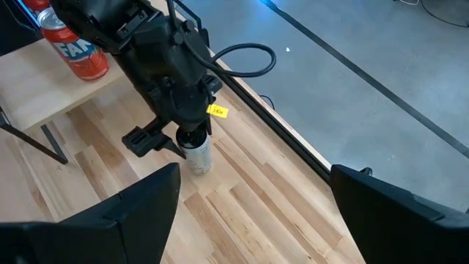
Would taping a card over the left half of the image leave the lid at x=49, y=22 mostly uncovered? -> No
During a right-to-left gripper sweep in the camera's view, is the lid reached before or after the gripper's present spot? -> After
